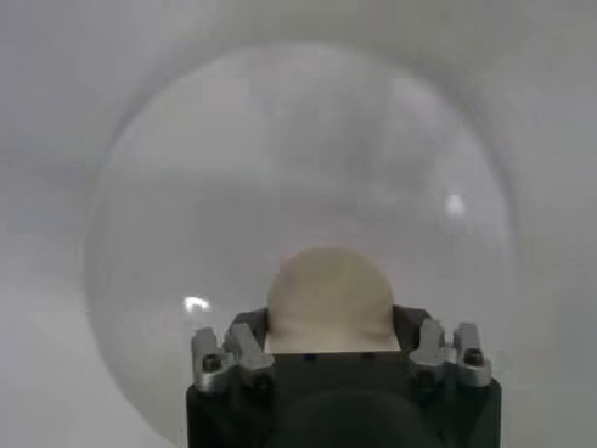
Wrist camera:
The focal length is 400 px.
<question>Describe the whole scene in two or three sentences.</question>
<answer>A robot gripper with dark fingers and metallic linkages enters from the bottom of the view, with a smooth, rounded item between its fingers. Behind it is a large pale circle that looks like a plate, with a couple of bright reflections. The surroundings are light gray and slightly blurry.</answer>
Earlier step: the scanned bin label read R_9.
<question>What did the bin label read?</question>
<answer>It read R_9.</answer>
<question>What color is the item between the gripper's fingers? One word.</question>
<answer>Beige</answer>
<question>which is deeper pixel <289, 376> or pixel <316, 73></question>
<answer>Pixel <316, 73>.</answer>
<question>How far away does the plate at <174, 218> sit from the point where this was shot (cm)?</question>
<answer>~29.8 centimeters.</answer>
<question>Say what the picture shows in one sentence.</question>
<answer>A black and silver gripper has a rounded, pale item between its fingers, in front of a large circular, whitish surface.</answer>
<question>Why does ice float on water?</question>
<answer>Ice floats because it is less dense than liquid water.</answer>
